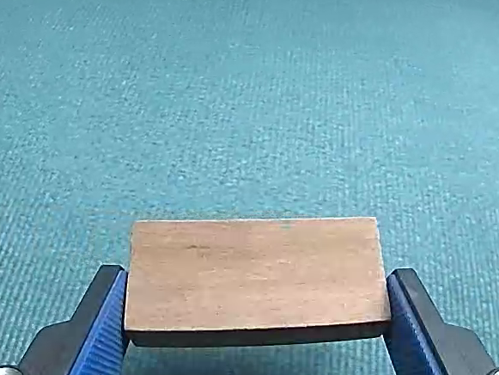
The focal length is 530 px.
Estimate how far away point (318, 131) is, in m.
0.198
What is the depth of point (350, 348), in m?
0.140
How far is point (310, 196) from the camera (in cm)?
17.7
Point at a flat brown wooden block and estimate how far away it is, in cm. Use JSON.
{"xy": [254, 280], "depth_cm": 11.3}
